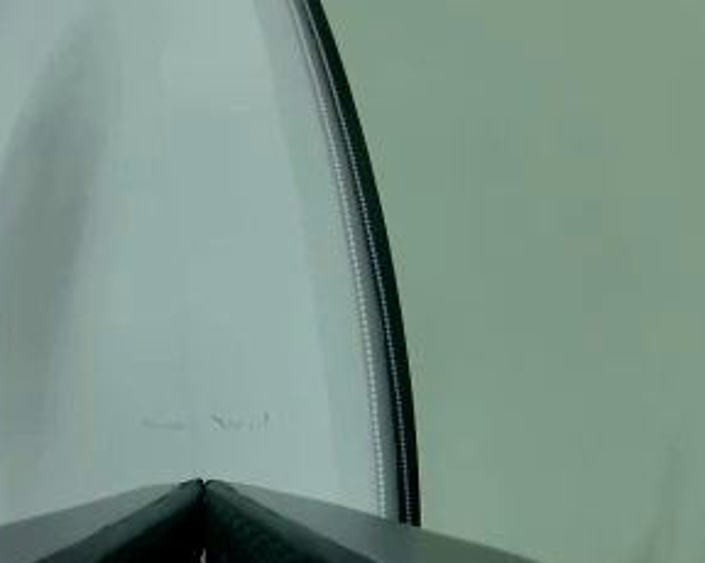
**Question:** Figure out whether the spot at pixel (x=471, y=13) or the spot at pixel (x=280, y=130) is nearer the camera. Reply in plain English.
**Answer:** That would be the spot at pixel (x=280, y=130).

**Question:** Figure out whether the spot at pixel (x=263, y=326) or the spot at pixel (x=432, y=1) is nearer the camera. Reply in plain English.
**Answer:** That would be the spot at pixel (x=263, y=326).

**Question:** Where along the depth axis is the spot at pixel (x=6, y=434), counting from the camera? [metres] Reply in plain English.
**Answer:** Approximately 0.292 m.

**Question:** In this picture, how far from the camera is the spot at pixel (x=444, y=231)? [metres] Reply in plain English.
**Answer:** 0.281 m from the camera.

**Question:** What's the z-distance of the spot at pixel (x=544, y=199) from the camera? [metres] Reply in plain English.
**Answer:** 0.272 m.

